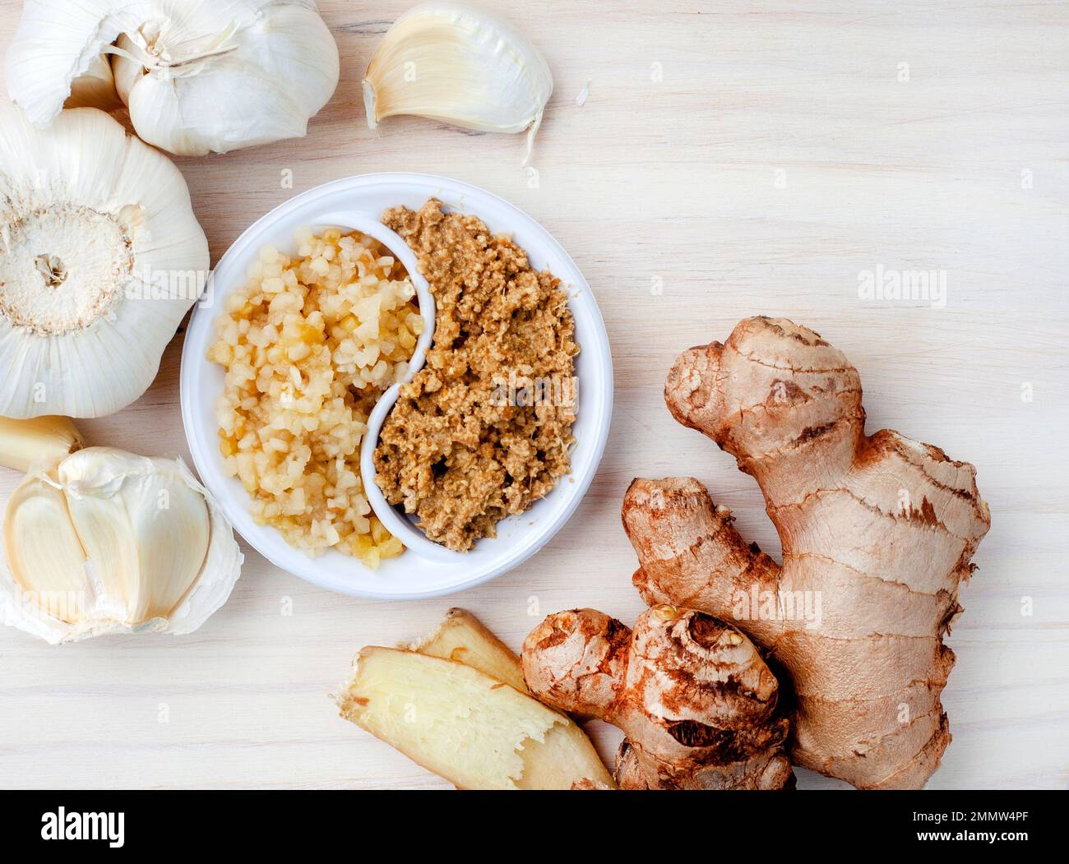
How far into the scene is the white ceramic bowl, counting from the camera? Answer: 23.2 cm
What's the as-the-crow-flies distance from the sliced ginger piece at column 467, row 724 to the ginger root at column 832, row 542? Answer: 7.5 cm
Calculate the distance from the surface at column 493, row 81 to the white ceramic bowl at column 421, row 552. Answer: 8.8 cm
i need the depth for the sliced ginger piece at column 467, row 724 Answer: 23.6 cm
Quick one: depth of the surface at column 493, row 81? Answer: 23.3 cm
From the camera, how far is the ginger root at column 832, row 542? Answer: 22.0 cm
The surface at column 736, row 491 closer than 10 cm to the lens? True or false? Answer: false
